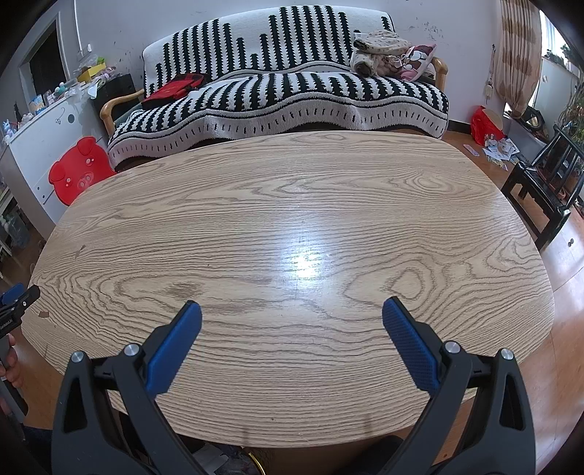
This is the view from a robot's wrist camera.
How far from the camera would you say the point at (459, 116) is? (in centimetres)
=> Approximately 133.7 centimetres
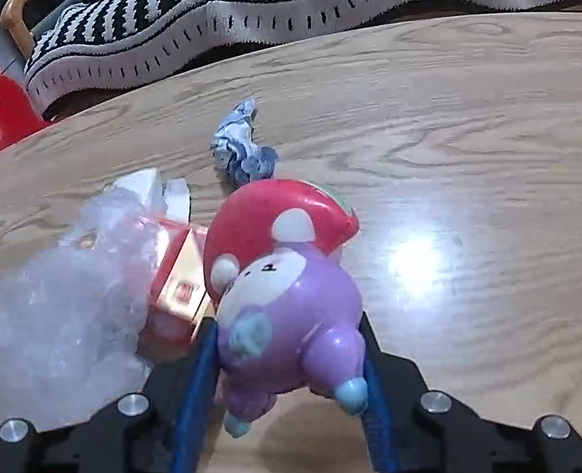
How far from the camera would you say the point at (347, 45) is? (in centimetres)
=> Approximately 37.5 centimetres
